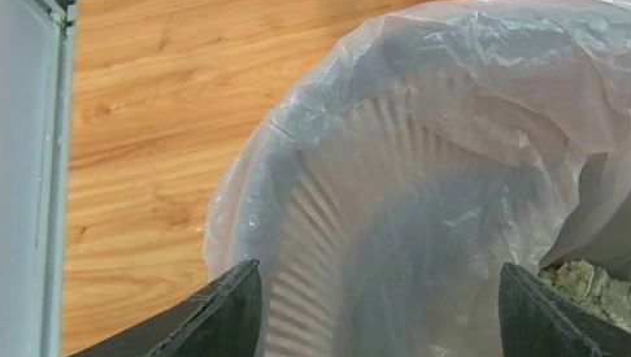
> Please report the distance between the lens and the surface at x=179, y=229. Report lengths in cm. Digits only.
50.6
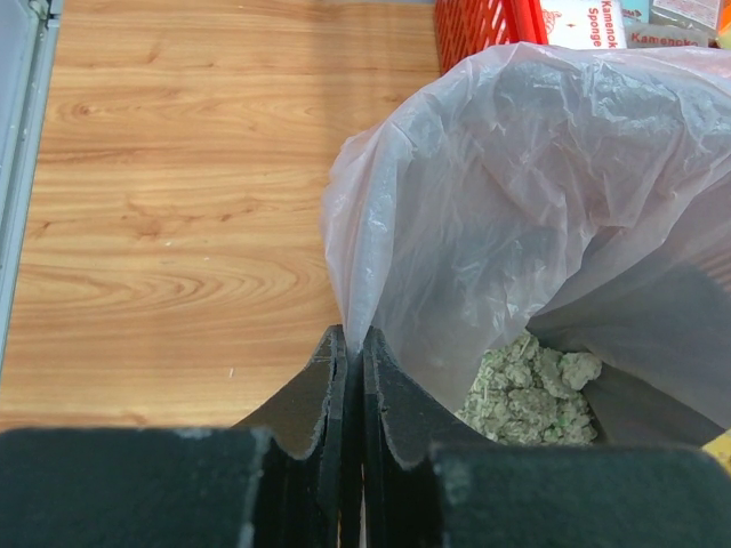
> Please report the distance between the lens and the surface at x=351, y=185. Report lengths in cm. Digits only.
14.5
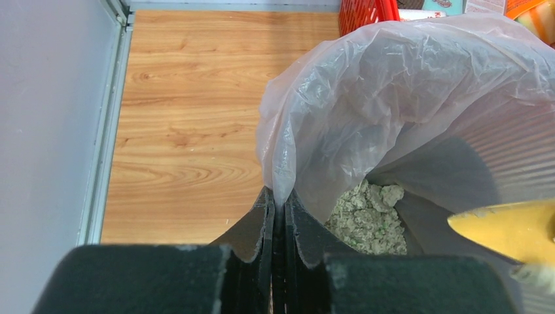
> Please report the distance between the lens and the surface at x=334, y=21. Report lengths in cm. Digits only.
55.5
